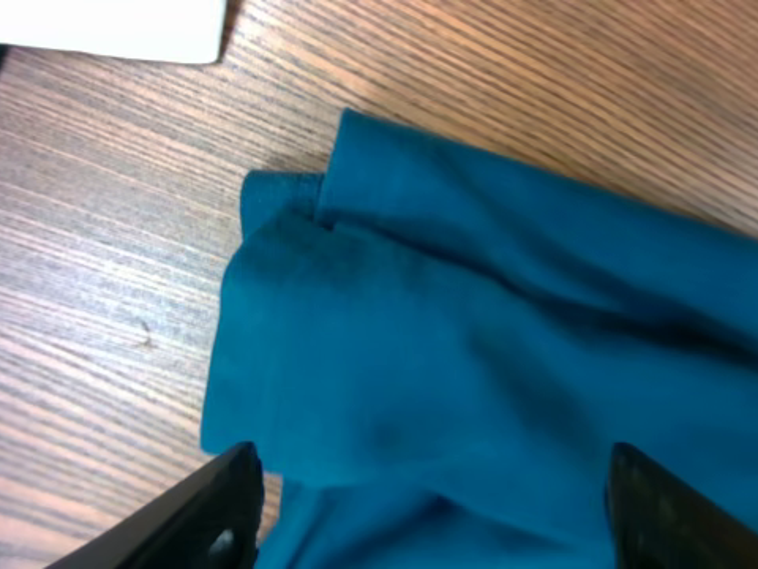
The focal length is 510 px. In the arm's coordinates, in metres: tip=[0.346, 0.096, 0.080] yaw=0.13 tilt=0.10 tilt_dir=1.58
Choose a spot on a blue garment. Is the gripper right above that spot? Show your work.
Blue garment: pixel (488, 321)
Where the gripper would land: (432, 333)
Error right in the image: about 0.017 m
Error up in the image: about 0.001 m
Image right, in the arm's axes = (cos(yaw), sin(yaw)) = (cos(0.13), sin(0.13)) = (0.992, 0.130)
Image up, in the arm's axes = (-sin(yaw), cos(yaw)) = (-0.130, 0.992)
Move = error right * image right + error up * image up = 0.017 * (0.992, 0.130) + 0.001 * (-0.130, 0.992) = (0.017, 0.003) m
Goal = tip + move = (0.346, 0.096) + (0.017, 0.003) = (0.363, 0.099) m
Length of the move = sqrt(0.017^2 + 0.003^2) = 0.017 m
Lined up (within 0.02 m)? 0.017 < 0.02, so yes
